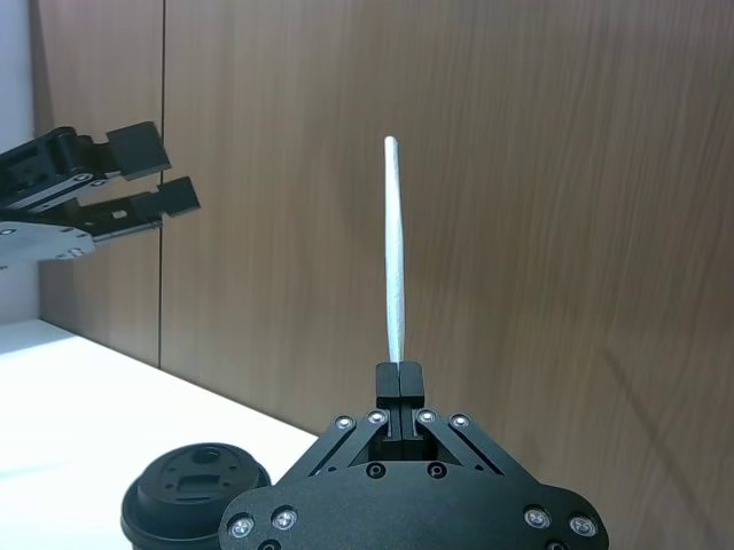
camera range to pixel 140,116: 64 centimeters
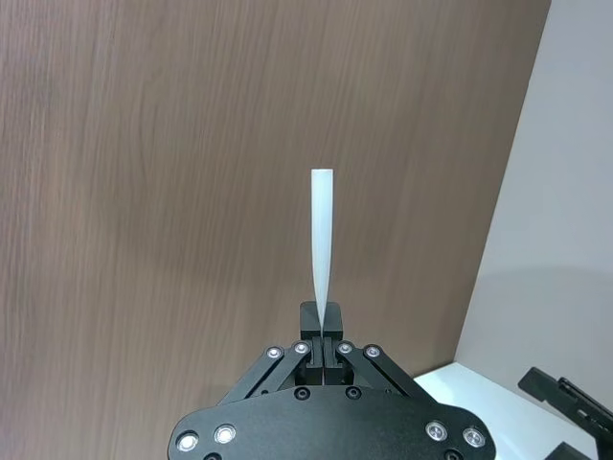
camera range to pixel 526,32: 64 centimeters
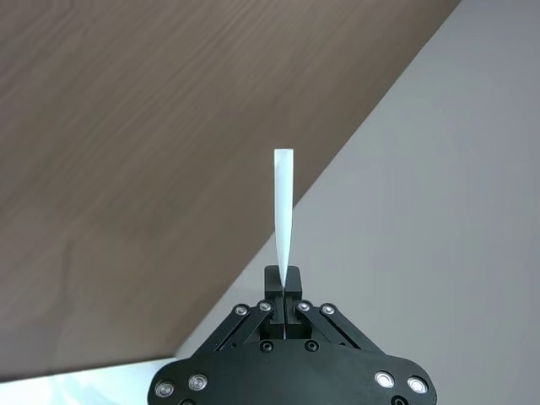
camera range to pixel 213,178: 46 centimeters
